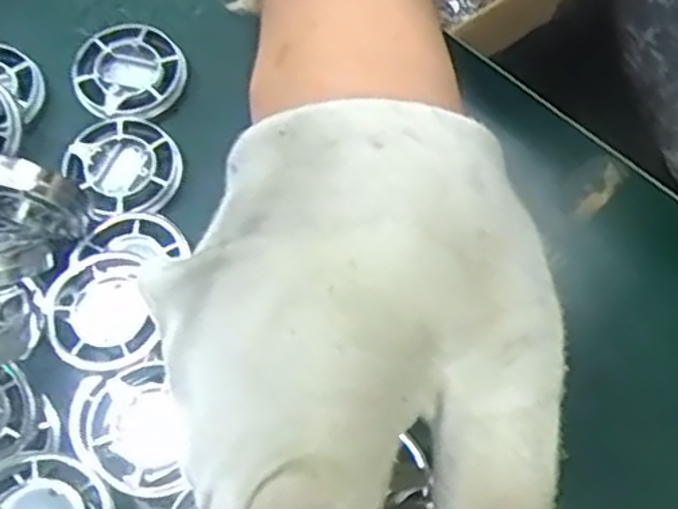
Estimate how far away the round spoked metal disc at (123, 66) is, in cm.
31.2
